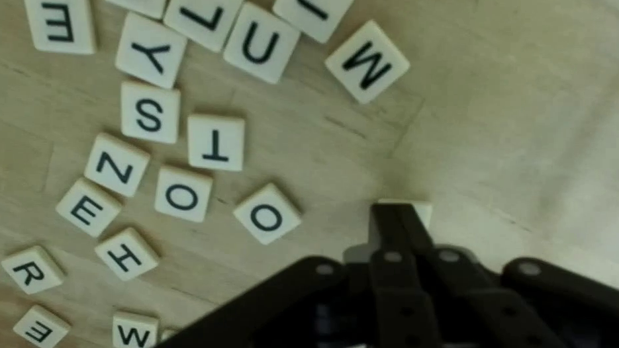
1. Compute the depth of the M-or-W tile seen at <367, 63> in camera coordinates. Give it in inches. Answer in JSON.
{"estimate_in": 5.8}
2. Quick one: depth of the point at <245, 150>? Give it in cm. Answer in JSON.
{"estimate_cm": 16.8}
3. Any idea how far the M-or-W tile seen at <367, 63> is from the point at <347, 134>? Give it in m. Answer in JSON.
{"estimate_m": 0.026}
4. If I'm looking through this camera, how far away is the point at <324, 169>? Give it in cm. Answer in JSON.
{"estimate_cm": 16.9}
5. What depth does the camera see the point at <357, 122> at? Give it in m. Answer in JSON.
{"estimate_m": 0.160}
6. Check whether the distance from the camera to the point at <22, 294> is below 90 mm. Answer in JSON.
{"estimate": false}
